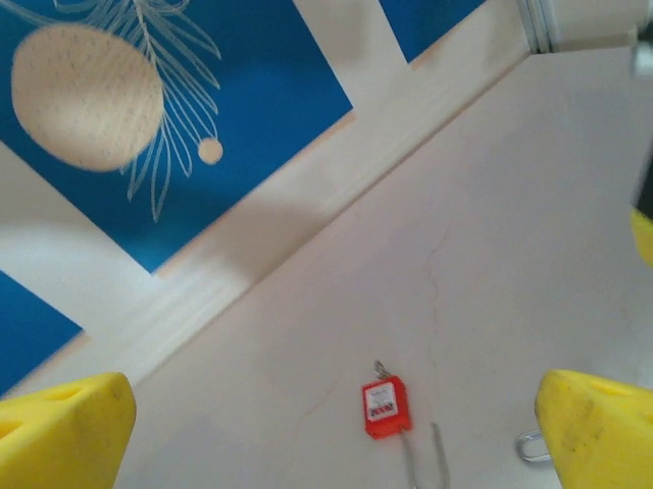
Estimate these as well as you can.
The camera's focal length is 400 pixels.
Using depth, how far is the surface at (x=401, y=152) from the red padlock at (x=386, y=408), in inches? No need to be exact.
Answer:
19 inches.
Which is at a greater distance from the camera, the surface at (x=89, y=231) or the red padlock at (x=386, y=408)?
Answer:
The surface at (x=89, y=231).
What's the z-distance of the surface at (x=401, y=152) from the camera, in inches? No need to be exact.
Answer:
28 inches.
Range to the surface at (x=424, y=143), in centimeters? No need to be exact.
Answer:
72 centimeters.
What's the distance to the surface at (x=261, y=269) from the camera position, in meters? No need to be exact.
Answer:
0.68 meters.
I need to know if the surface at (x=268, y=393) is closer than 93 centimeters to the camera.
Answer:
Yes.
